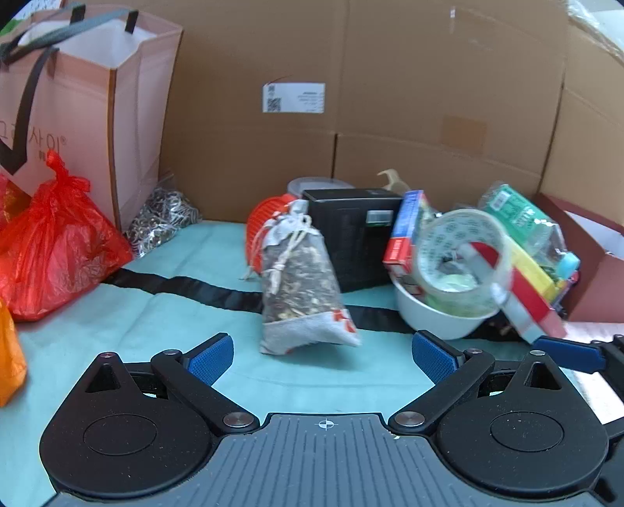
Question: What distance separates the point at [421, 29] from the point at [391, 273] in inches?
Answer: 12.4

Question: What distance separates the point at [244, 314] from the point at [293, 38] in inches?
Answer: 13.3

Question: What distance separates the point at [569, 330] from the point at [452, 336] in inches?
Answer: 7.8

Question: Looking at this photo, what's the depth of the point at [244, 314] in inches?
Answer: 10.7

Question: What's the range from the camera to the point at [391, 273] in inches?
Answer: 10.6

